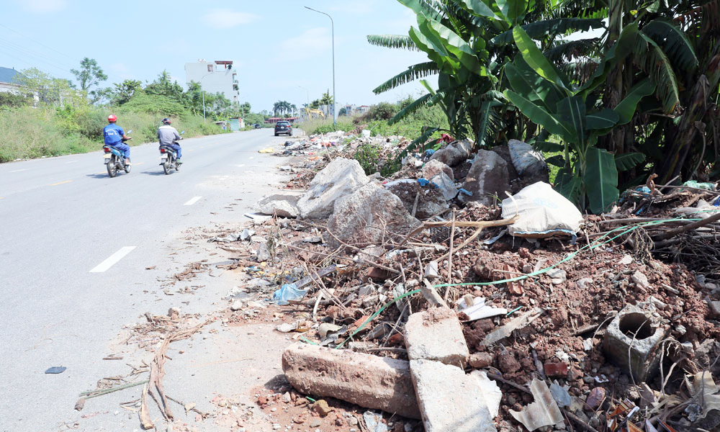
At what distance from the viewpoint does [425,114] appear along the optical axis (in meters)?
26.1

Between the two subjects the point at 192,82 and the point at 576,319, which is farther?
the point at 192,82

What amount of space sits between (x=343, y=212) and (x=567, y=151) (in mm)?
3492

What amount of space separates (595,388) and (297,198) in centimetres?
694

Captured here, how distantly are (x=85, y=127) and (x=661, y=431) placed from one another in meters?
33.7

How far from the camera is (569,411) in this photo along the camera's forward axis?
9.31 ft

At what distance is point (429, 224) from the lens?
4.54 m

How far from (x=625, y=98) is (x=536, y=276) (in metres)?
3.55

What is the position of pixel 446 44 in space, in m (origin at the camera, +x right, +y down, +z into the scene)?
(1.61, -3.21, 8.28)

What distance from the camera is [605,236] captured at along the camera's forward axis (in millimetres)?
4180

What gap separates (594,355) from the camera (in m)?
3.09

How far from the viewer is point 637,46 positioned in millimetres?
5812

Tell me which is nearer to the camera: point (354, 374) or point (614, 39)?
point (354, 374)

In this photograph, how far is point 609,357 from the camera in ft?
10.1

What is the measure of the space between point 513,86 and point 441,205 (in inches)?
79.6

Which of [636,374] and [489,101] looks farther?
[489,101]

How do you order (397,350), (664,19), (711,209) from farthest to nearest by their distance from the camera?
(664,19), (711,209), (397,350)

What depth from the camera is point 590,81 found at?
616cm

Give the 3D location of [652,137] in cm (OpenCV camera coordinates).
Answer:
(451, -121, 682)

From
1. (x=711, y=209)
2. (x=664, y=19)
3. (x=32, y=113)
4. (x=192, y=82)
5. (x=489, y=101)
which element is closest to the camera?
(x=711, y=209)

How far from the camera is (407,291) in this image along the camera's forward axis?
3996 millimetres

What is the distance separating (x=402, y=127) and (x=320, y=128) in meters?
15.3

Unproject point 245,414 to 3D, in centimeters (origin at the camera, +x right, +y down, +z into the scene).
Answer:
(-77, 133, 296)
